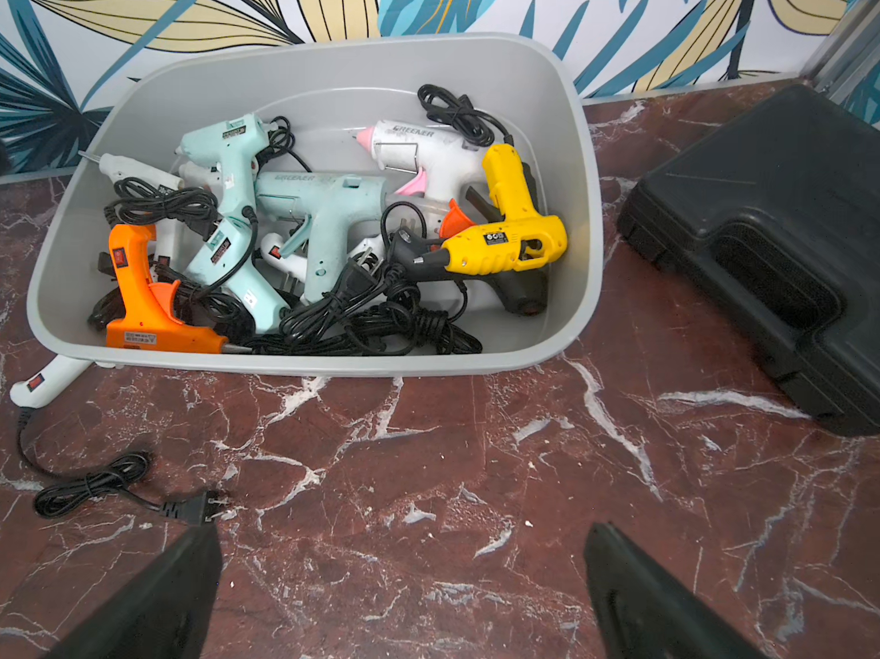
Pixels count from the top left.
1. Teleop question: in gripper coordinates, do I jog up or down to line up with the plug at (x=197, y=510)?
The gripper should go down.
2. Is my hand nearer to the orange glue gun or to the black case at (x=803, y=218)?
Should be the orange glue gun.
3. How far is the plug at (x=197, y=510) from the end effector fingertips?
About 11.2 inches straight-line.
